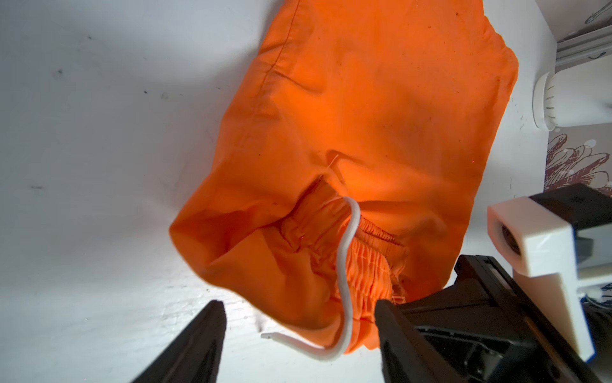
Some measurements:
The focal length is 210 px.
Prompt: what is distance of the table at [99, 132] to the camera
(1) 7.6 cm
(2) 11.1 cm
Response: 2

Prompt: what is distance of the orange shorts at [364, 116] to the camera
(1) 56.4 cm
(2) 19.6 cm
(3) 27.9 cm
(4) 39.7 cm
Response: 2

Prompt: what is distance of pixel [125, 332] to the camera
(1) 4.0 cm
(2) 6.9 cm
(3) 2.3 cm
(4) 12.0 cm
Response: 4

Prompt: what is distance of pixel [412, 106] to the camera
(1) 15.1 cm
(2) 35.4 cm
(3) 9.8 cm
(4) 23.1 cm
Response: 4

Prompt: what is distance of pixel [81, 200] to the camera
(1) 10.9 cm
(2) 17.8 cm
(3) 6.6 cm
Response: 1

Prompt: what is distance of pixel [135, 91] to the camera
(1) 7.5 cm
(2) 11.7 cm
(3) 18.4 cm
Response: 2

